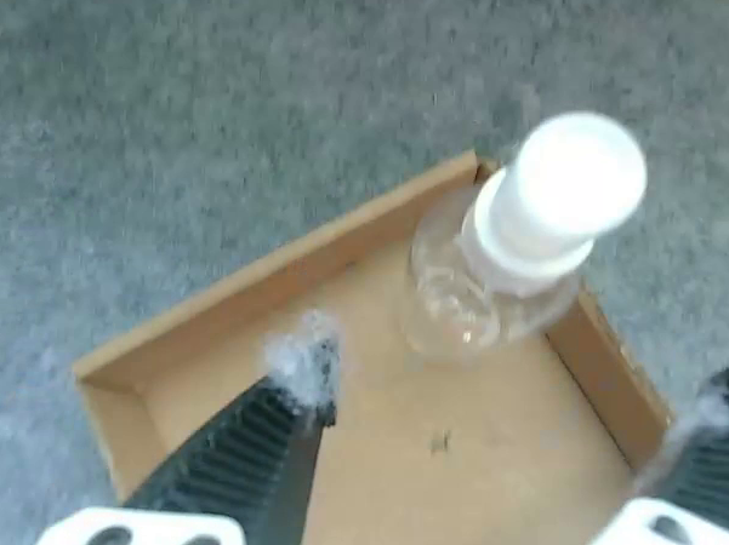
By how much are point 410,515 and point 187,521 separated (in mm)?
136

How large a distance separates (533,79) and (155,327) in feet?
0.58

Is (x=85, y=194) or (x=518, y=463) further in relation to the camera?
(x=85, y=194)

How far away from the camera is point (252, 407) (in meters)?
0.10

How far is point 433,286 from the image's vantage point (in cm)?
13.0

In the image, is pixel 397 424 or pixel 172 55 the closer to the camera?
pixel 397 424

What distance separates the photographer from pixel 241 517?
82mm

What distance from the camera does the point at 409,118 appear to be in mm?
230

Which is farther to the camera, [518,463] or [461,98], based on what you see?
[461,98]

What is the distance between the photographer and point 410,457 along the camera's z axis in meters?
0.20

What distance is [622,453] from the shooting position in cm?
19.4

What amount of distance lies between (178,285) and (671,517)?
7.44 inches

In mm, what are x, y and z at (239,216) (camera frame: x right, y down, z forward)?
(-52, -23, 226)

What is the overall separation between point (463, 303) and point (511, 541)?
111mm

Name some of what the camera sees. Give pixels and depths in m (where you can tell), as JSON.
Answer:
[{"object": "box floor", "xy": [462, 445], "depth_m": 0.198}, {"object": "bottle", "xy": [547, 216]}]

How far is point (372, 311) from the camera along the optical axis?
0.691 feet

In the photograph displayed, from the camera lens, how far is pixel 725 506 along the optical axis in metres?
0.08

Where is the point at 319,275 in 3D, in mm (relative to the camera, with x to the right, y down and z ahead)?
(-17, 1, 203)
